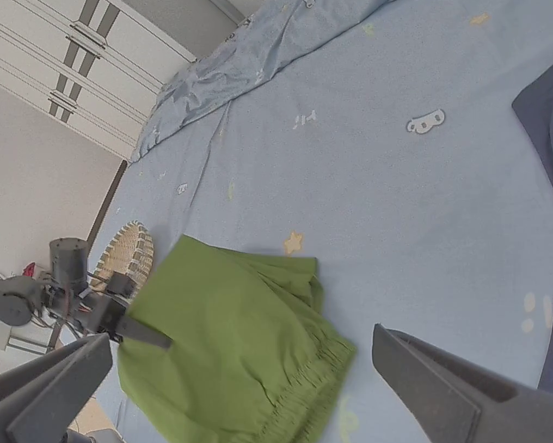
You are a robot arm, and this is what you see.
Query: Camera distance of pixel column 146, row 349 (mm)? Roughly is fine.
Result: 326
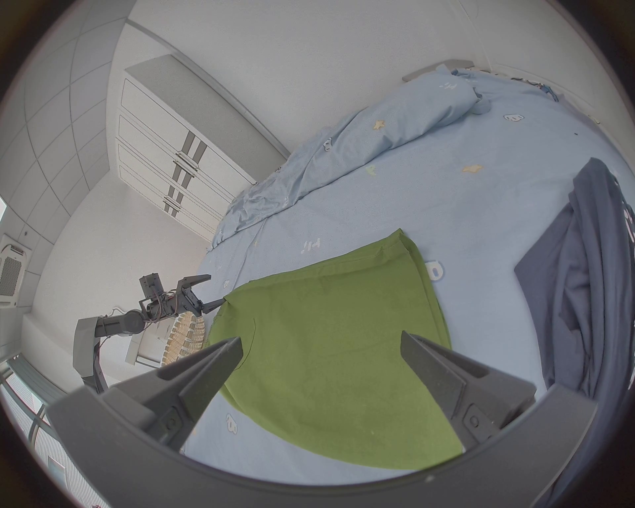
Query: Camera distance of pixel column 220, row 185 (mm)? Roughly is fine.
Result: 1307
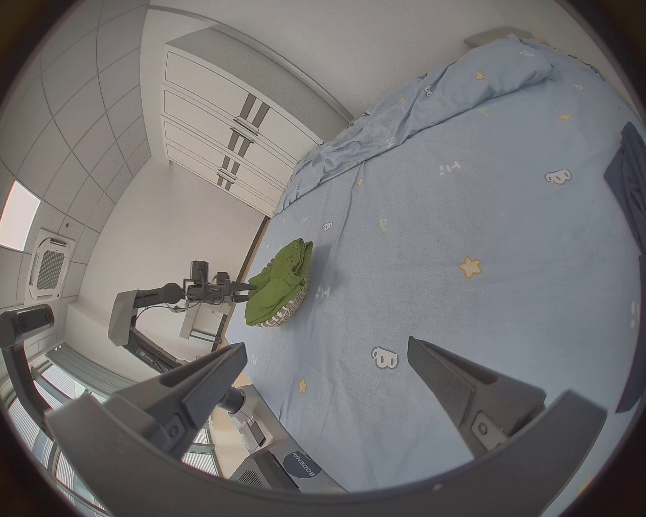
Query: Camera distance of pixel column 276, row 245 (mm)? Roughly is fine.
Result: 952
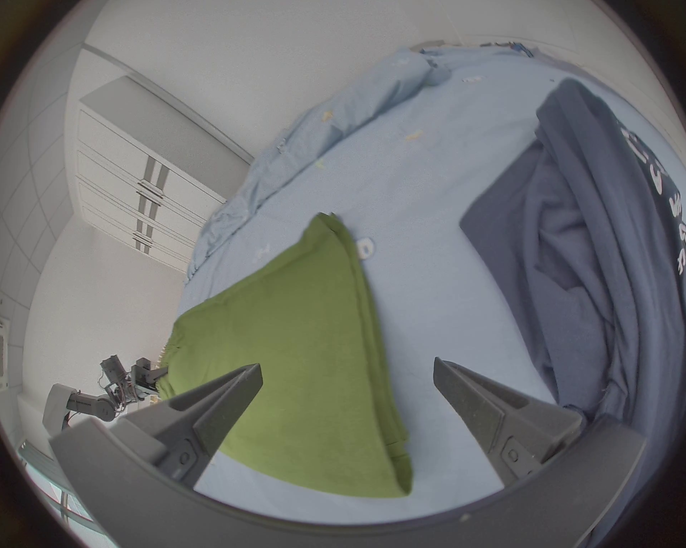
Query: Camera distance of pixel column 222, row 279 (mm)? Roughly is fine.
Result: 465
